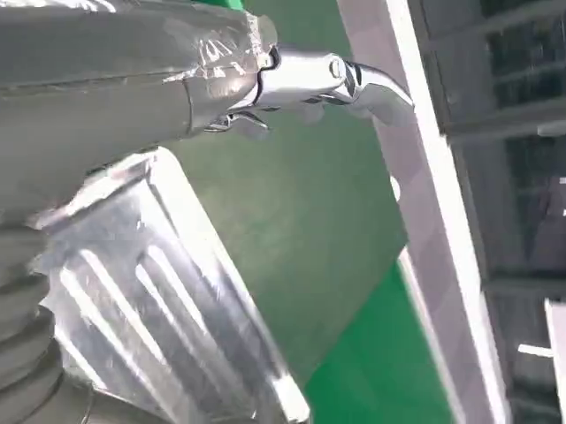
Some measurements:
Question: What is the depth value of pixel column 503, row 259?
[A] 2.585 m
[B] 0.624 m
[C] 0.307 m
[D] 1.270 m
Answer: A

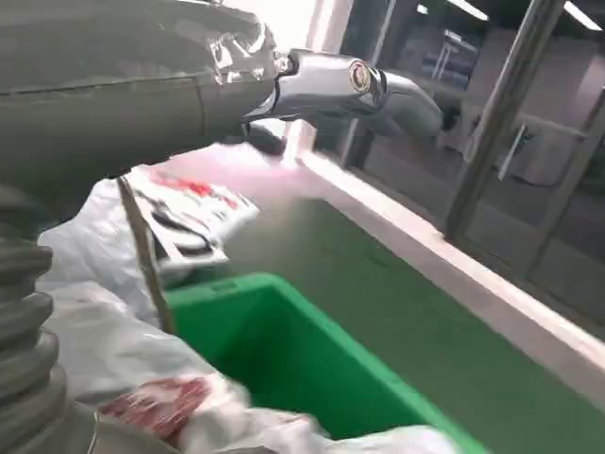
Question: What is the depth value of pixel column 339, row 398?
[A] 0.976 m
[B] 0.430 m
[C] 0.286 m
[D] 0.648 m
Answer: C

